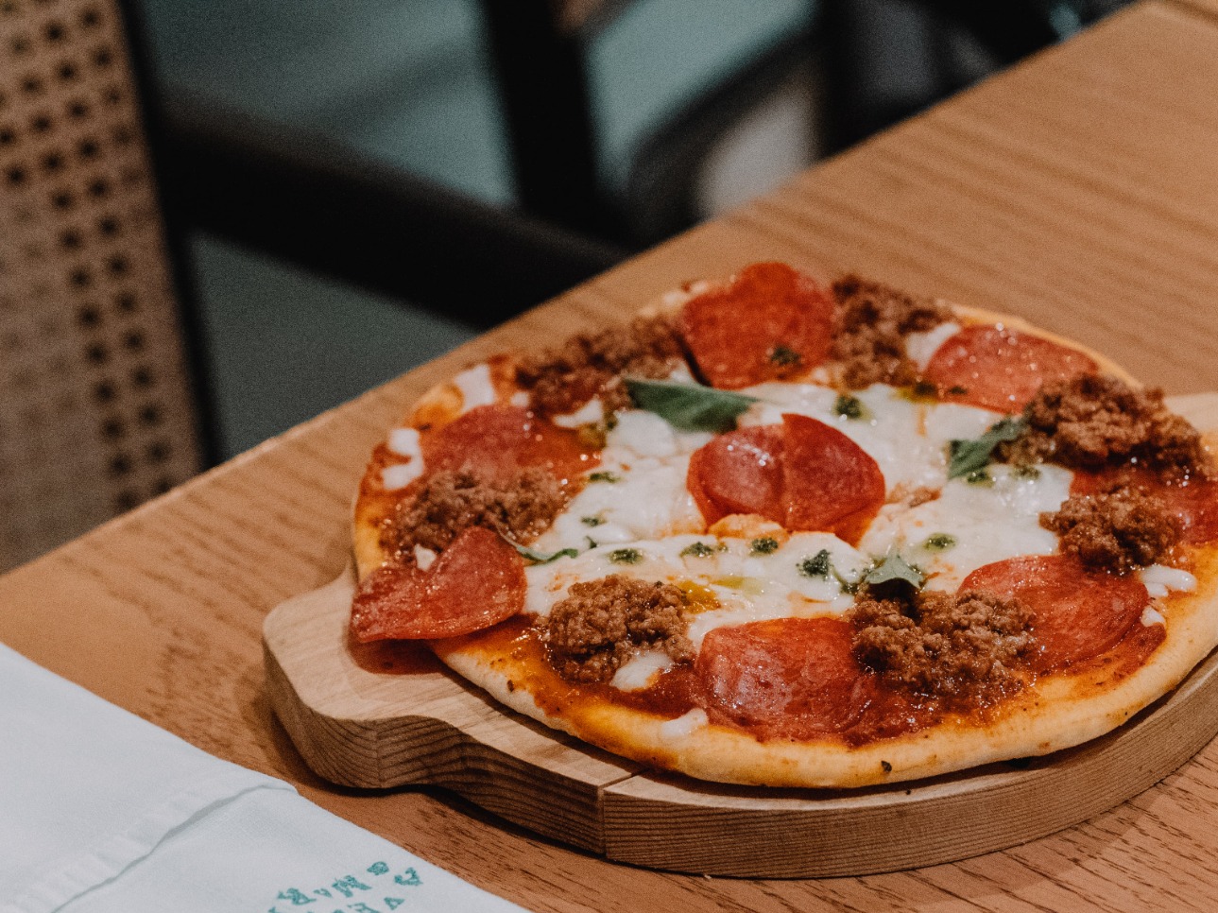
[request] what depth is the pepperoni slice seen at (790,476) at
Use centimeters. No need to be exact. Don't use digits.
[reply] Seventy-one centimetres.
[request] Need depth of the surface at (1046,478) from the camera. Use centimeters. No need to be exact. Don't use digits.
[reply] Seventy-two centimetres.
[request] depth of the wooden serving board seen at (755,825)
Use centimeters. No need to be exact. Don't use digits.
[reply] Sixty-four centimetres.
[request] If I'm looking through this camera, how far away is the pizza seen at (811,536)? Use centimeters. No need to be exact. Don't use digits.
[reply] Seventy centimetres.
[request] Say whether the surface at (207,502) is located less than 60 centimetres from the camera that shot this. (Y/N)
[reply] N.
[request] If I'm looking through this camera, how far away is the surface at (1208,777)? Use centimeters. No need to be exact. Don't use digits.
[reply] Sixty-eight centimetres.
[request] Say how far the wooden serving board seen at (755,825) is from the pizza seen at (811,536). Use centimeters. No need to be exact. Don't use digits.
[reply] Nine centimetres.
